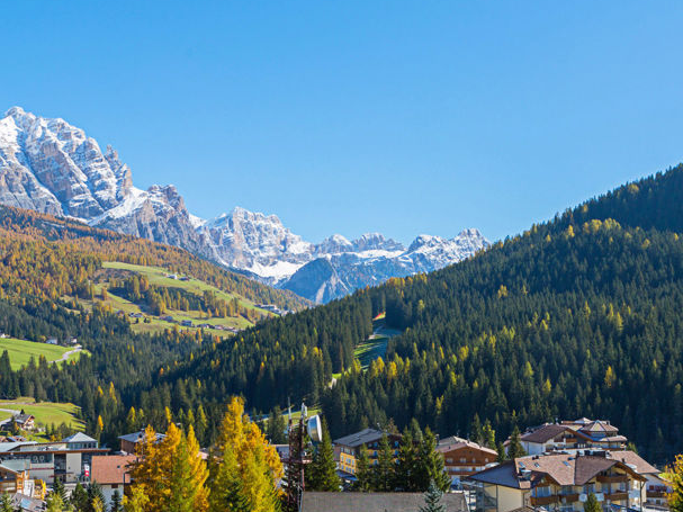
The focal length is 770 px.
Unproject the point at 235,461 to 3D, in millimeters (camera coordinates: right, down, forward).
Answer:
(-8499, 16517, 59933)

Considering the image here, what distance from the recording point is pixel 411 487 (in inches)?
3114

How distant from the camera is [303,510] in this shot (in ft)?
211

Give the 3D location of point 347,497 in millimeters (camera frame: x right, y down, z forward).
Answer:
(336, 21211, 66470)

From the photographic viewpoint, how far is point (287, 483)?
237ft

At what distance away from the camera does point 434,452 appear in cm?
7981

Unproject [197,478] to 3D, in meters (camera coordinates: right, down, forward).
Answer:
(-11.79, 18.27, 60.95)

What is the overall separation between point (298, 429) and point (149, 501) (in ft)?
51.7

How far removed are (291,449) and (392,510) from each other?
35.9ft

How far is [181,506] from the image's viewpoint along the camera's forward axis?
57.7 metres

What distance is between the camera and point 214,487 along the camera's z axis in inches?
2359

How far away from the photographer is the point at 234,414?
2891 inches

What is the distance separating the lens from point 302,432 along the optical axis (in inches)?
2792

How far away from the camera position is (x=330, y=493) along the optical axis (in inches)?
2638

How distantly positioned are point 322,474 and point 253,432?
9.19m
